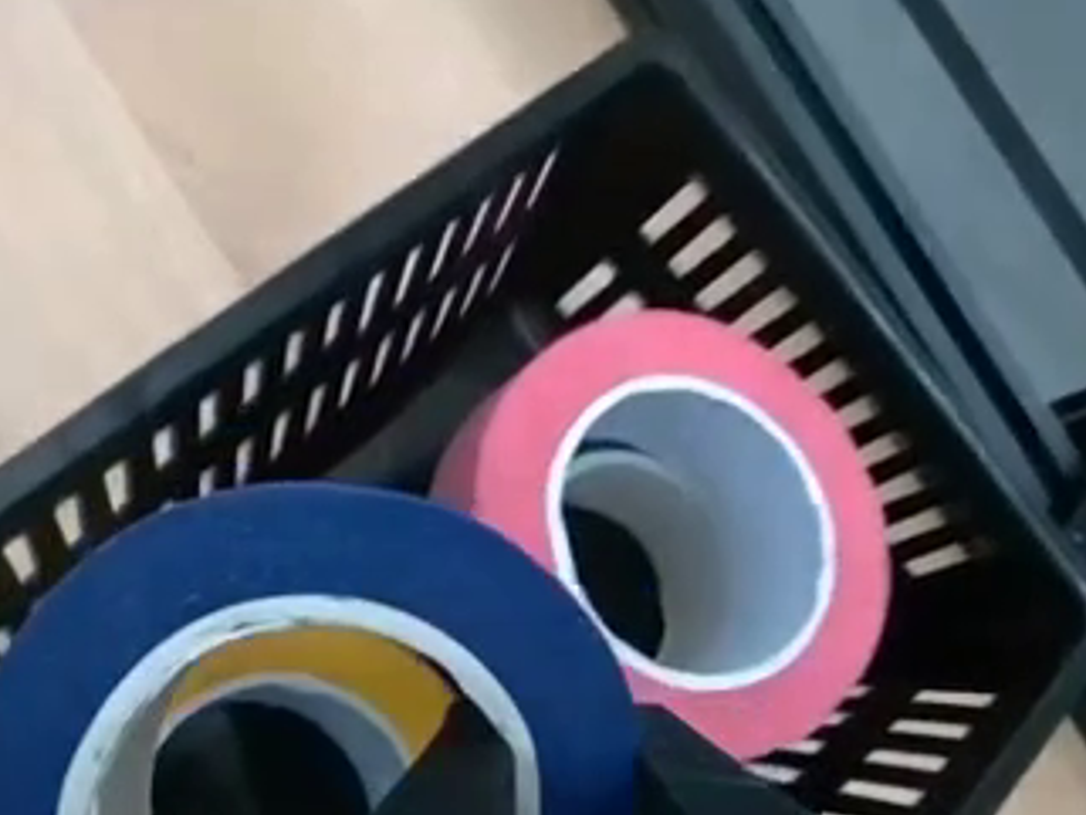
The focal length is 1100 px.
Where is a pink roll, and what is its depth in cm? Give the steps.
Location: (654, 431)
Edges: (539, 356), (859, 681)
Span in the image = √((859 − 539)² + (681 − 356)²) = 456 px
Actual span ≈ 5.9 cm
Distance = focal length × actual span ÷ span in the image = 1100 × 5.9 ÷ 456 = 14.2 cm
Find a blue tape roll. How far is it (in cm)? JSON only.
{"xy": [292, 552], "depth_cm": 10.1}
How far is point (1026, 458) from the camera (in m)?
0.211
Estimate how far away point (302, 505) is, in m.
0.101
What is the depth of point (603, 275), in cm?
18.4
